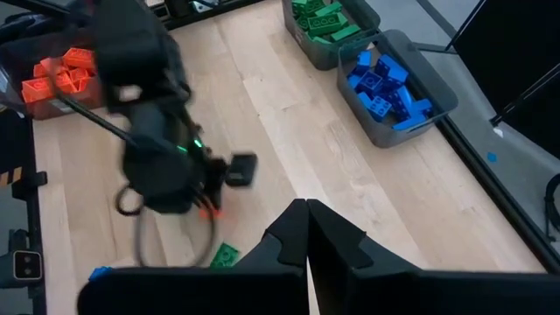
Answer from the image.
### I need to know if the spot at (221, 248) is closer than 60 cm to the camera.
yes

### So how far away from us is the spot at (51, 30) in this picture?
56.1 cm

### The spot at (398, 170) is how far from the spot at (51, 30)?
72.6 cm

### Order the spot at (442, 16) and the spot at (439, 97) by distance to the camera: which is closest?
the spot at (439, 97)

